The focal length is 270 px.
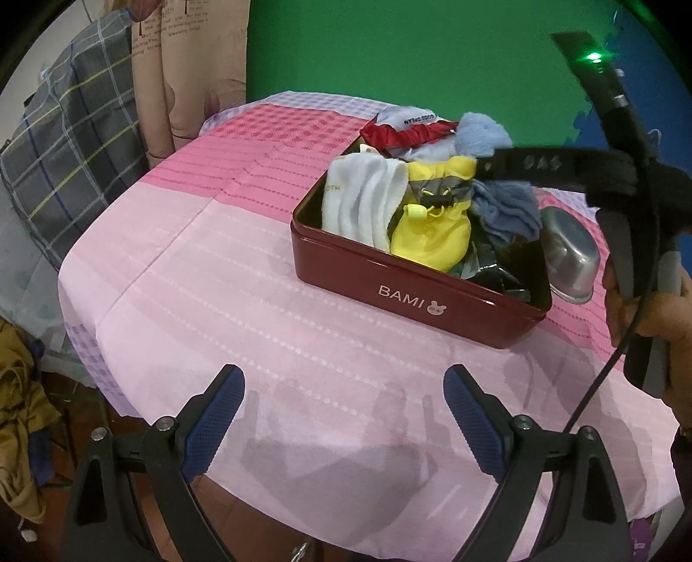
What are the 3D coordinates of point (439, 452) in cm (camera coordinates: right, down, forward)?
(5.5, 9.2, 12.7)

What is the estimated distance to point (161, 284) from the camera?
0.178m

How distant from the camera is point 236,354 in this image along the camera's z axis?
0.154 meters

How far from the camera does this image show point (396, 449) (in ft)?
0.420

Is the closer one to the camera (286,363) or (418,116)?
(286,363)

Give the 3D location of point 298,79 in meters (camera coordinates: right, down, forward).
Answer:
(-0.105, -0.501, 0.468)

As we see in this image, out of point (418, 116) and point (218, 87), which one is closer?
point (418, 116)

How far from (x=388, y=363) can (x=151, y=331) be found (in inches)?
6.59

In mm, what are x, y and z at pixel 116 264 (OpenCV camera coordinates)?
(-216, -27, 185)

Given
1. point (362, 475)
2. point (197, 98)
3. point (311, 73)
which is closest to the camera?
point (362, 475)

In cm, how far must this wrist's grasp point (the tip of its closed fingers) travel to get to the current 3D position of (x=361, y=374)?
2.9

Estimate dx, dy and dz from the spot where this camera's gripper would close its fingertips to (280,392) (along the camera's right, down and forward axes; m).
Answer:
(-0.036, 0.022, 0.013)

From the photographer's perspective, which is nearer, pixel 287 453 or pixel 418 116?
pixel 287 453

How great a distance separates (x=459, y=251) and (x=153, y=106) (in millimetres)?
591

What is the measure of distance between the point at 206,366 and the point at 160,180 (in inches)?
10.50

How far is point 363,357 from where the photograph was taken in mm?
160

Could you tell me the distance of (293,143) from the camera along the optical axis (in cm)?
31.0

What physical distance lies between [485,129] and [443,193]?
0.334 feet

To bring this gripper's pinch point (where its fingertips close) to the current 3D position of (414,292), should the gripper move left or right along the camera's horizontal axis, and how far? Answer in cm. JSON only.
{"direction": "right", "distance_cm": 4.3}

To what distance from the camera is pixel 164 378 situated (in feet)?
0.455

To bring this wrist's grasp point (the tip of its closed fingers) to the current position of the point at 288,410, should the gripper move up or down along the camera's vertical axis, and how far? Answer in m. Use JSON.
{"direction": "down", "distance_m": 0.031}

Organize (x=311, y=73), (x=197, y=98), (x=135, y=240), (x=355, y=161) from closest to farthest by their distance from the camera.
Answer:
(x=355, y=161) → (x=135, y=240) → (x=197, y=98) → (x=311, y=73)

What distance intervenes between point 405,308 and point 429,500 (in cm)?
12.2

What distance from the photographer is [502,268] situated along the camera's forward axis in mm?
148

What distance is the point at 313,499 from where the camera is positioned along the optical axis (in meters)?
0.109

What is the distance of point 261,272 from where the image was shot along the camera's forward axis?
19.1cm

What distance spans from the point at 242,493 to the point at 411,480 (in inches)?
3.66
